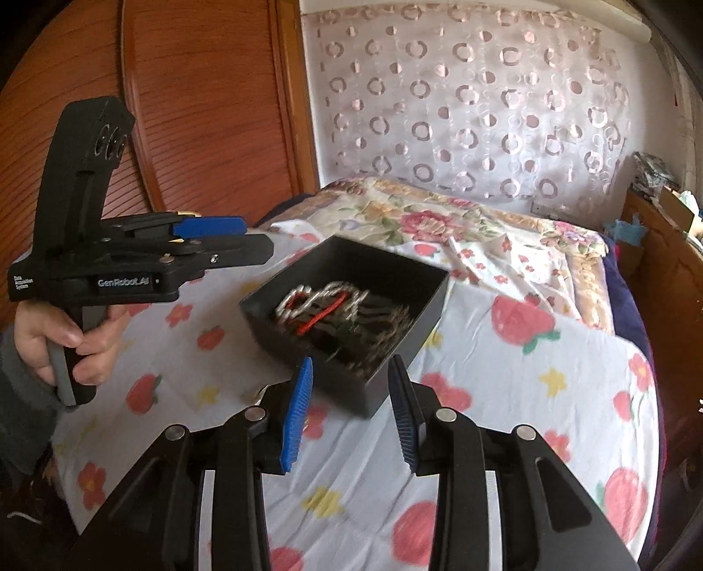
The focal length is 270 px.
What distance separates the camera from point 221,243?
13.2 centimetres

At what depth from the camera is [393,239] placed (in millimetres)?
906

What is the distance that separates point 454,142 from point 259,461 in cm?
200.3

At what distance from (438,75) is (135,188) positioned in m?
1.822

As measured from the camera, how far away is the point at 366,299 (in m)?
0.253

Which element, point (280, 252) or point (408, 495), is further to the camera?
point (280, 252)

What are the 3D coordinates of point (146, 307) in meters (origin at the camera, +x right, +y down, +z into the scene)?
(-0.294, 0.017, 0.310)

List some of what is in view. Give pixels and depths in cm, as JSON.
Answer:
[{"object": "black box", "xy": [421, 281], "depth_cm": 23.2}]

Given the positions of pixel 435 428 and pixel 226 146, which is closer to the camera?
pixel 435 428

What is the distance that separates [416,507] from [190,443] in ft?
0.477

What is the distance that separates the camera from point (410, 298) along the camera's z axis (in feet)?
0.800

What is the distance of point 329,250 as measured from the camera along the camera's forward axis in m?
0.276

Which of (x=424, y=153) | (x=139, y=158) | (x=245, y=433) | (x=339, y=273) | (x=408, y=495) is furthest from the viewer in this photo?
(x=424, y=153)

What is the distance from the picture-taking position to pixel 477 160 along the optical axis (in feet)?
5.107

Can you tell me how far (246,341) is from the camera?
252 mm

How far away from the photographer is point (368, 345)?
0.660ft

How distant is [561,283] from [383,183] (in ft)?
3.094

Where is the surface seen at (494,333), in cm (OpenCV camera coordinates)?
(13.7, 3.5, 23.2)
